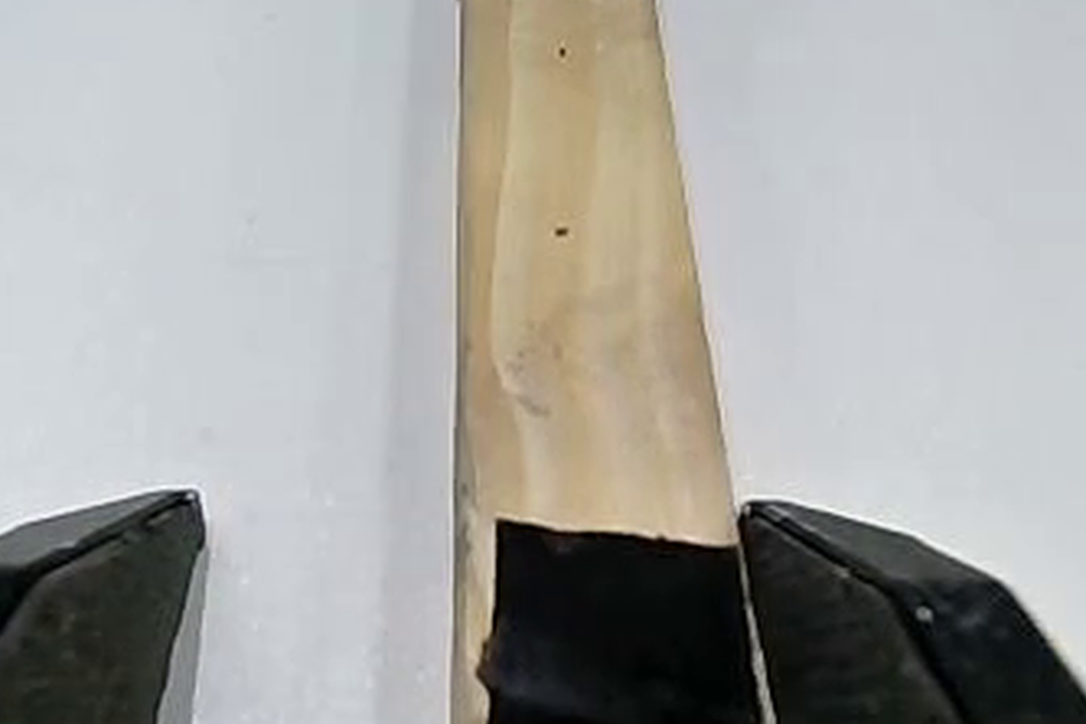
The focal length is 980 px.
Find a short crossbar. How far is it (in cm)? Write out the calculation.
Location: (575, 301)
Edges: (458, 321), (702, 321)
Span in the image = 702 - 458 = 244 px
True span ≈ 2.7 cm
Distance = focal length * true span / span in the image = 980 * 2.7 / 244 = 10.8 cm
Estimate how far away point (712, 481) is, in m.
0.099
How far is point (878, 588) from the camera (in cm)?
7.1
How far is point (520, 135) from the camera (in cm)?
11.9
